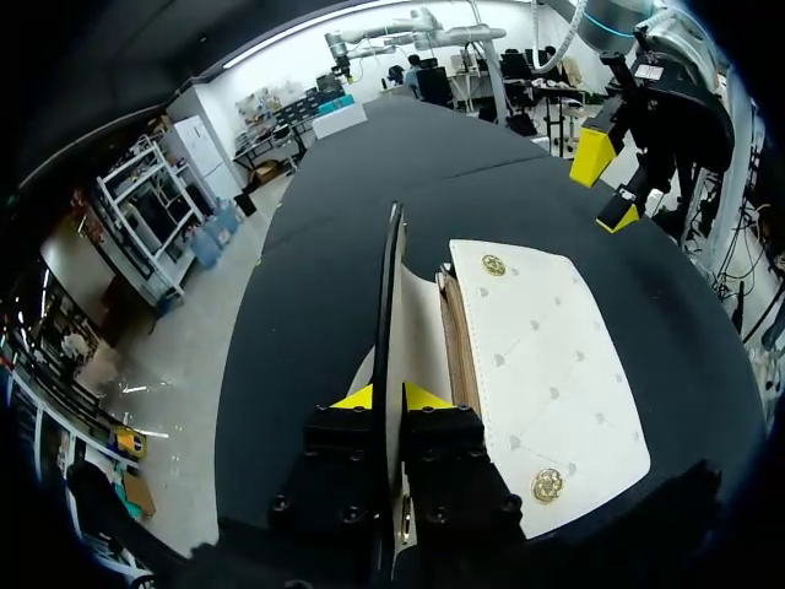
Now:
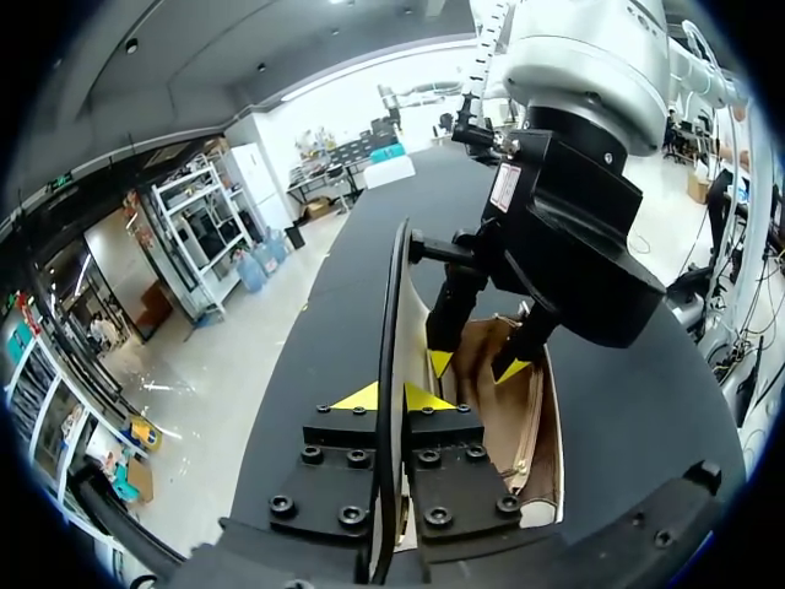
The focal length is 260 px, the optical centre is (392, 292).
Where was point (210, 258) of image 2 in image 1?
[162, 240]
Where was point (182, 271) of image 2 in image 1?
[136, 260]
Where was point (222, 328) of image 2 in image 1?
[184, 311]
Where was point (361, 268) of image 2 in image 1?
[317, 210]
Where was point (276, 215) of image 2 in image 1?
[225, 185]
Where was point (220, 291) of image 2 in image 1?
[176, 273]
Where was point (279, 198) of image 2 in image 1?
[226, 167]
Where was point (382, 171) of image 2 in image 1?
[332, 119]
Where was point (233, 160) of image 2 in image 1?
[177, 135]
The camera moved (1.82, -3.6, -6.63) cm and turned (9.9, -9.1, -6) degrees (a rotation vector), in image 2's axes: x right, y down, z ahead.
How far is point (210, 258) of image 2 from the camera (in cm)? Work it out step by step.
Same point in image 1: (162, 240)
Lens distortion: too large to triangulate
Estimated depth ≈ 299.5 cm
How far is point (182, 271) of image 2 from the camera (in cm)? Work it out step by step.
Same point in image 1: (136, 260)
Lens distortion: too large to triangulate
Estimated depth ≈ 244.6 cm
